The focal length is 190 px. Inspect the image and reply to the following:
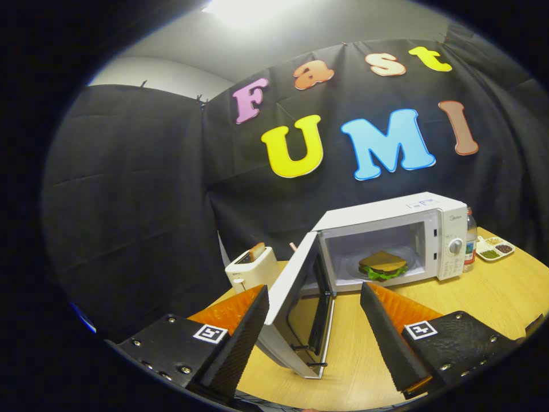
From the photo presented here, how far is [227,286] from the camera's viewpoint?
1051 mm

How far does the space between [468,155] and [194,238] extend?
1417 mm

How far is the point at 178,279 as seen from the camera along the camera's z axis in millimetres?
813

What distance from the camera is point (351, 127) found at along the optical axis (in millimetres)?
686

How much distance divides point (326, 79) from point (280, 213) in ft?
2.701

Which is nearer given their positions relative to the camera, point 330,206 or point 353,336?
point 353,336

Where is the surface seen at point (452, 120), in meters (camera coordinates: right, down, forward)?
(0.713, -0.447, 0.433)

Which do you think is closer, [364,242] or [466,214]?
[466,214]

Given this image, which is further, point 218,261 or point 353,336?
point 218,261

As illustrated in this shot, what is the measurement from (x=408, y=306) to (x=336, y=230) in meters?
0.350

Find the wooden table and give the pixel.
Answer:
(492, 292)

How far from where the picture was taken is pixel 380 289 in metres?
0.109

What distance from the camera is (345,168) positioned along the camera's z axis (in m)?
0.736

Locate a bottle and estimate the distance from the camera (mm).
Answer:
(470, 237), 274 mm

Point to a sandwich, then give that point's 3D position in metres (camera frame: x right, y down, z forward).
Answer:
[382, 265], at (0.281, 0.184, 0.413)

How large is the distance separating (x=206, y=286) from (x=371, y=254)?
888 mm

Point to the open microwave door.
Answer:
[301, 312]

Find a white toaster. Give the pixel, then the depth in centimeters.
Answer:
[252,269], 53.4 centimeters

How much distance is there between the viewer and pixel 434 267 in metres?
0.328

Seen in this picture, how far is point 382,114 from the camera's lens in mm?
609

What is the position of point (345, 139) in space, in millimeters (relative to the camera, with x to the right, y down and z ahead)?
(287, -330, 715)

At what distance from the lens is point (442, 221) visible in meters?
0.292
